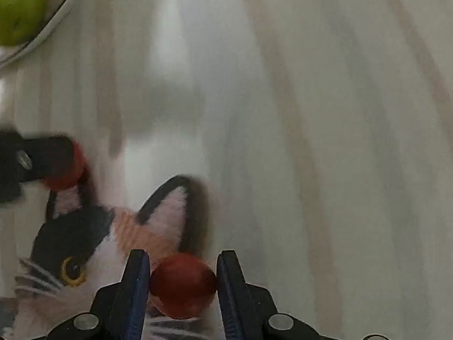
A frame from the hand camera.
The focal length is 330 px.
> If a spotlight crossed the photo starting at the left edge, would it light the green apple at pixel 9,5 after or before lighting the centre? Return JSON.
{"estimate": "before"}
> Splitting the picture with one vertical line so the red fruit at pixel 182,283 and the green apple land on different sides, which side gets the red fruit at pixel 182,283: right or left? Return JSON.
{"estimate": "right"}
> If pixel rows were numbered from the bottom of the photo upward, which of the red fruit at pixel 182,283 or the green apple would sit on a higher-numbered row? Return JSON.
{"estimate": "the green apple"}
